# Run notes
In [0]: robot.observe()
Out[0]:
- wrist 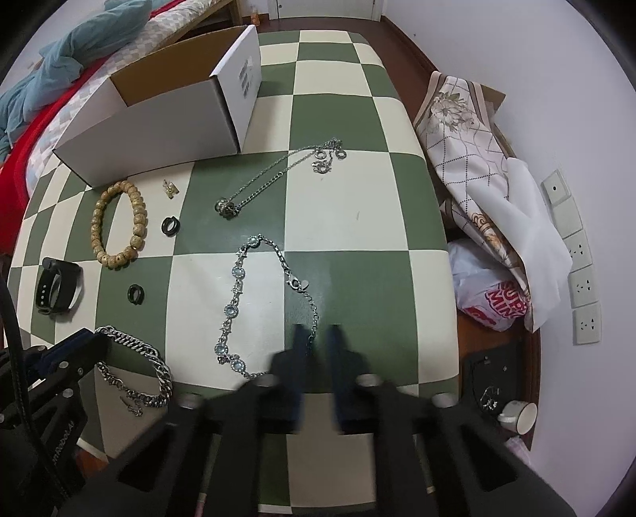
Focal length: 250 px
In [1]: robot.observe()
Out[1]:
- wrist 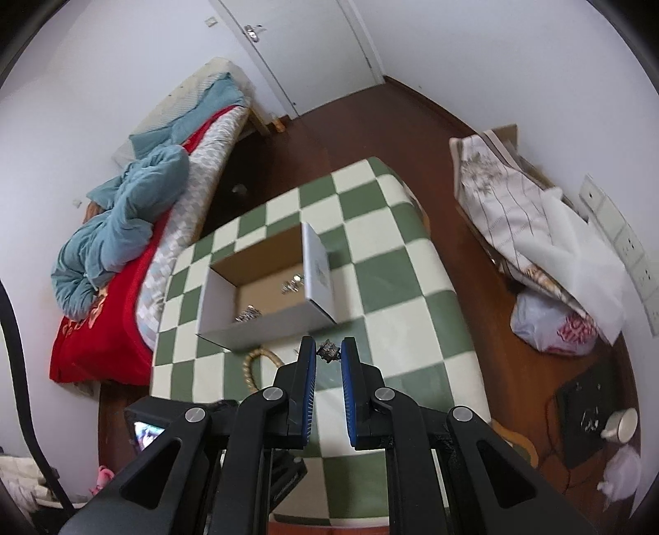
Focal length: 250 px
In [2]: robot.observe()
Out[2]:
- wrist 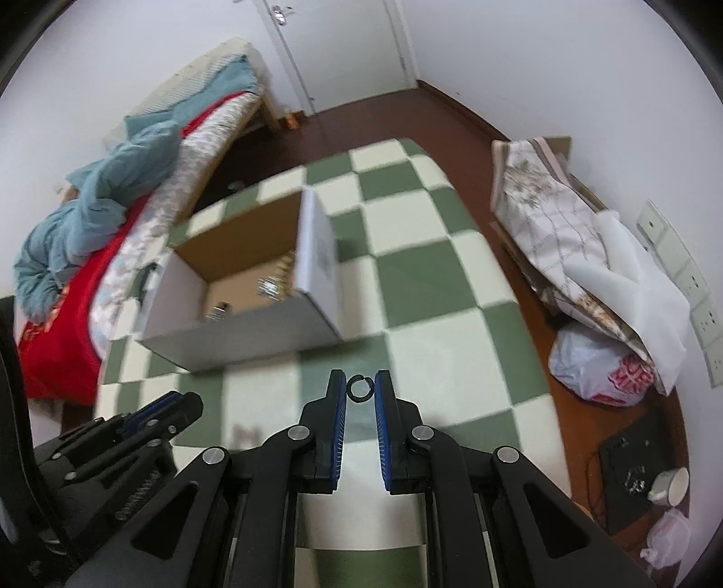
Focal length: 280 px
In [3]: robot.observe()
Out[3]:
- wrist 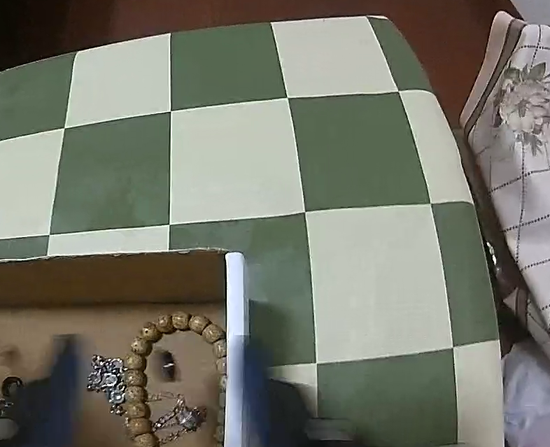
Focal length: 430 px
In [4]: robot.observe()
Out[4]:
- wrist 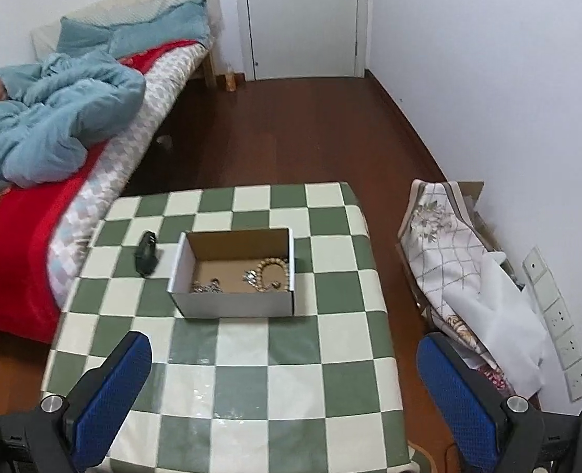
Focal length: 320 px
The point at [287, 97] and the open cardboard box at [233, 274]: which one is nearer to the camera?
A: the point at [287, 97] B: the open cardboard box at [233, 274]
B: the open cardboard box at [233, 274]
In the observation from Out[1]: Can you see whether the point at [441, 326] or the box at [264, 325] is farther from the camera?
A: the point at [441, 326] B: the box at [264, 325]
B: the box at [264, 325]
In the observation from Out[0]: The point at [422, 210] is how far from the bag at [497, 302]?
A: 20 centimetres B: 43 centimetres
B: 43 centimetres
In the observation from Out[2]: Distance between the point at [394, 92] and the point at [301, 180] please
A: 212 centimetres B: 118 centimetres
A: 212 centimetres
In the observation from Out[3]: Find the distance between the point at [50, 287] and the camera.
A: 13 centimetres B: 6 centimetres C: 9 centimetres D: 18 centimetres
D: 18 centimetres
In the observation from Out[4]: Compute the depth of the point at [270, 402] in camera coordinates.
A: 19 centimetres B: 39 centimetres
B: 39 centimetres
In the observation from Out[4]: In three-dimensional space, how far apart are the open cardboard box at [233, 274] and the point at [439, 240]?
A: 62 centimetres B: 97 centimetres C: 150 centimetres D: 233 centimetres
A: 62 centimetres
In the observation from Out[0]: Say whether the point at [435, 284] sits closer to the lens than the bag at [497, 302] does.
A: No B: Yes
B: Yes
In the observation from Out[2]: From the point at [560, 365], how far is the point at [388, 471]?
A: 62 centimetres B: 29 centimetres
A: 62 centimetres
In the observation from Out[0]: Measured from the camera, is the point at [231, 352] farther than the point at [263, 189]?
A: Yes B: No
B: No
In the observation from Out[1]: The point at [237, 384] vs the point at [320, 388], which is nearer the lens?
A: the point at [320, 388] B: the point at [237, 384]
A: the point at [320, 388]
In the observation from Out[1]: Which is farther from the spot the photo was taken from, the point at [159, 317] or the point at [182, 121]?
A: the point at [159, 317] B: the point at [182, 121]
B: the point at [182, 121]
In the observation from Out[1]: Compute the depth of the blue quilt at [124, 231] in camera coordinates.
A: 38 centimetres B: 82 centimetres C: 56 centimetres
C: 56 centimetres
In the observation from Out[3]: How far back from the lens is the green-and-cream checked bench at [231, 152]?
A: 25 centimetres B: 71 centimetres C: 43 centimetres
A: 25 centimetres
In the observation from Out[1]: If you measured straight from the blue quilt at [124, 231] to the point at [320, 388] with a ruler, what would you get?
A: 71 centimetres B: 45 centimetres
A: 71 centimetres
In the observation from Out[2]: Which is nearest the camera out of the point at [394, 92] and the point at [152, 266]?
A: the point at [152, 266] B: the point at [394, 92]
A: the point at [152, 266]
